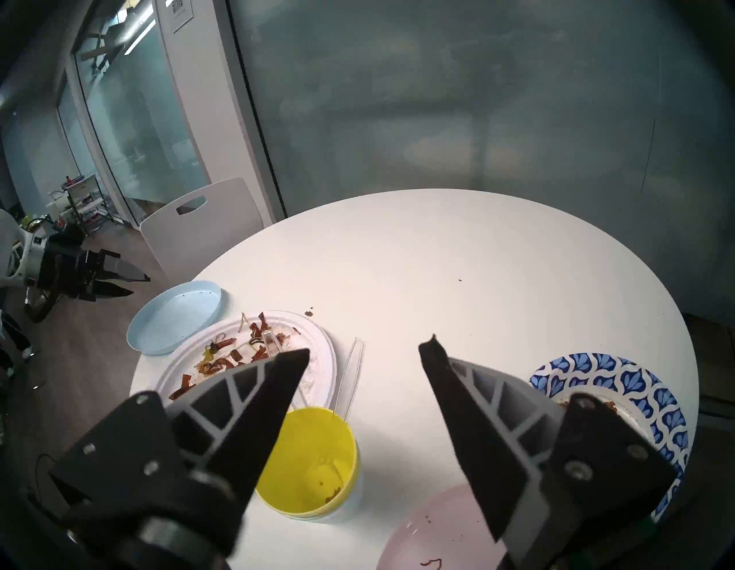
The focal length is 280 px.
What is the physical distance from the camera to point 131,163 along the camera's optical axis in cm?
235.9

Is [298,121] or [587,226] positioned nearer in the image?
[587,226]

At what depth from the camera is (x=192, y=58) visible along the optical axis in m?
1.022

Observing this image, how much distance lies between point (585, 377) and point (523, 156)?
0.671 meters

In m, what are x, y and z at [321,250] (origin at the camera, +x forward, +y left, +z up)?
(0.603, 0.090, 0.060)

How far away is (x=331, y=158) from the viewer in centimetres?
106.9

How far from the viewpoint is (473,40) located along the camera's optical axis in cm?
61.1

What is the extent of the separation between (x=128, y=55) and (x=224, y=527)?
2.658 meters

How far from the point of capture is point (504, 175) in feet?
2.550

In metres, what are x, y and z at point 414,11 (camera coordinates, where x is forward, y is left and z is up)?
(0.631, -0.135, 0.712)

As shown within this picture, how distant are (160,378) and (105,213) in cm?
558.4

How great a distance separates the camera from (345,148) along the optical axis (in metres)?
1.010

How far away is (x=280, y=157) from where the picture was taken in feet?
3.919

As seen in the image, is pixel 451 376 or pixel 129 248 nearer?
pixel 451 376

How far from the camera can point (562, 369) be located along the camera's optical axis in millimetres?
254

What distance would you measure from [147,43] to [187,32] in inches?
27.83

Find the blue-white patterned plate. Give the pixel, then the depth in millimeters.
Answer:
(620, 377), 240 millimeters

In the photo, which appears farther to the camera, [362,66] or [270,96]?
[270,96]
